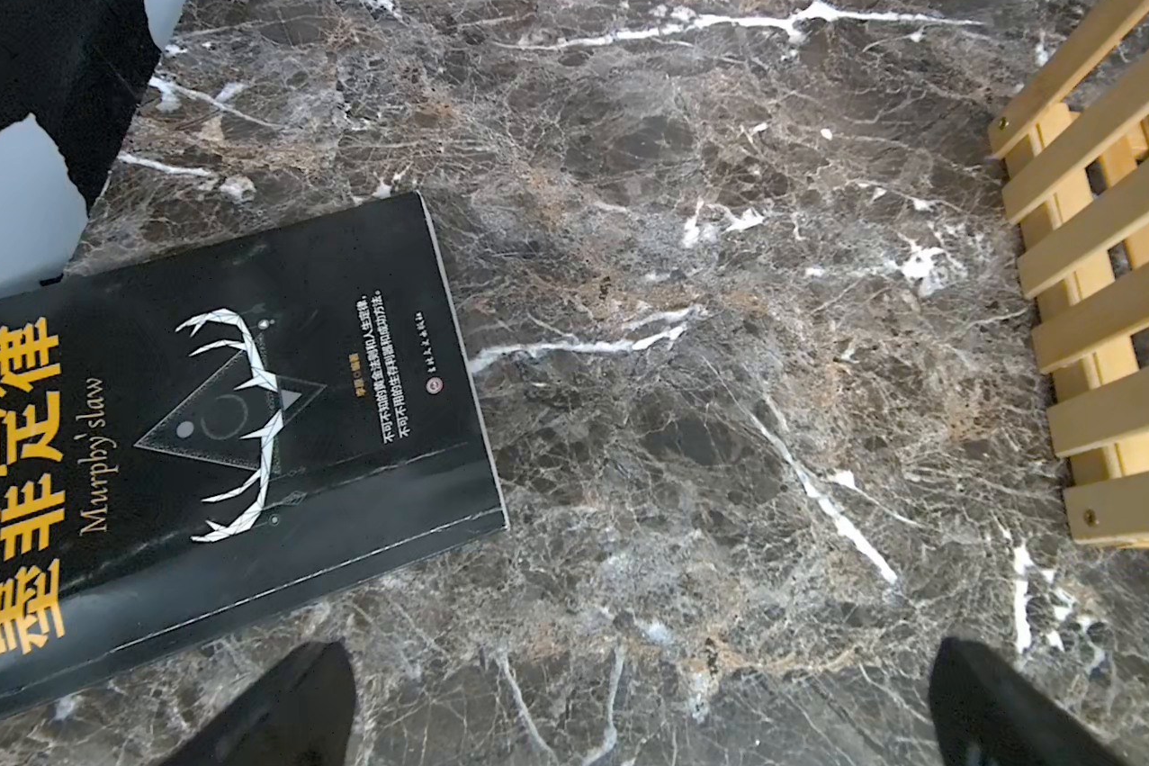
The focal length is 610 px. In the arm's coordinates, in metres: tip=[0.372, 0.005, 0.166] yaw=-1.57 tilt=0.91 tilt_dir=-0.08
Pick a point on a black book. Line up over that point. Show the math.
Black book: pixel (182, 440)
Spot straight below the gripper: (601, 641)
Gap right in the image: about -0.164 m
Gap up in the image: about 0.066 m
Image right, in the arm's axes = (cos(yaw), sin(yaw)) = (cos(-1.57), sin(-1.57)) = (0.001, -1.000)
Image up, in the arm's axes = (-sin(yaw), cos(yaw)) = (1.000, 0.001)
Move = gap right * image right + gap up * image up = -0.164 * (0.001, -1.000) + 0.066 * (1.000, 0.001) = (0.066, 0.164) m
Goal = tip + move = (0.372, 0.005) + (0.066, 0.164) = (0.438, 0.169) m
Distance to move = sqrt(0.066^2 + 0.164^2) = 0.177 m
Already lined up (within 0.02 m)? 0.177 >= 0.02, so no
